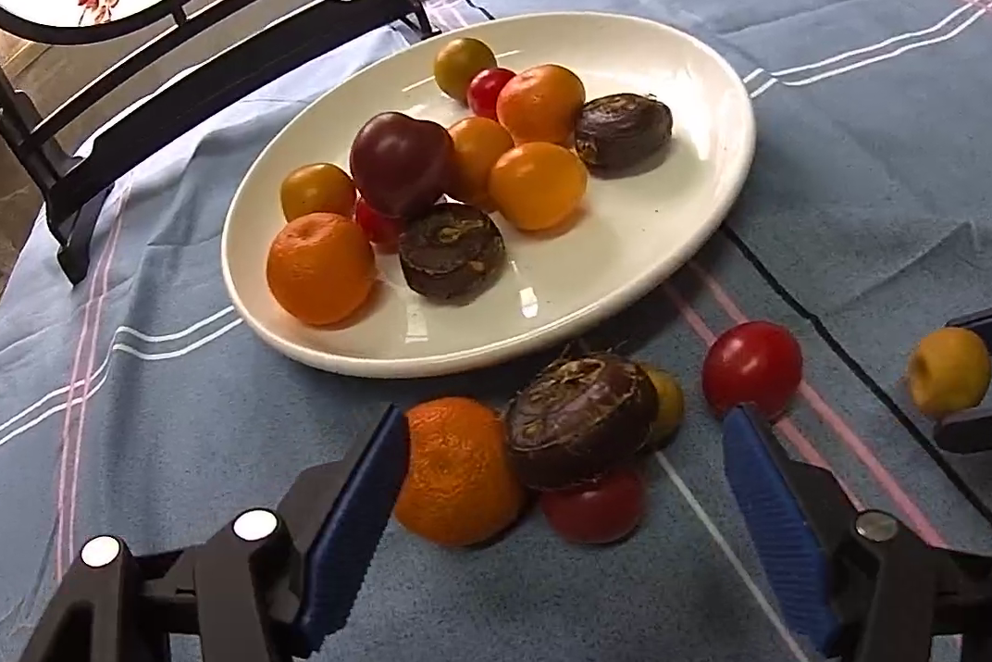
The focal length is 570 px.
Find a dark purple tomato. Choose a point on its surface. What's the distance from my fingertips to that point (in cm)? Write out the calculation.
Where the fingertips would meet: pixel (563, 418), depth ≈ 13.1 cm
Dark purple tomato: pixel (400, 156), depth ≈ 20.2 cm
Ahead = object depth - fingertip depth = 20.2 - 13.1 = 7.1 cm
Right of the fingertips ≈ -6.1 cm
Down from the fingertips ≈ -7.7 cm
Total distance = sqrt(ahead^2 + right^2 + down^2) = sqrt(7.1^2 + (-6.1)^2 + (-7.7)^2) = 12.1 cm
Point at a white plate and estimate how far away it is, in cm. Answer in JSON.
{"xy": [642, 227], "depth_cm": 22.5}
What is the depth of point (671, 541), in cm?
14.7
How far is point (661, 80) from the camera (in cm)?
28.6
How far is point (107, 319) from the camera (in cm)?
26.6
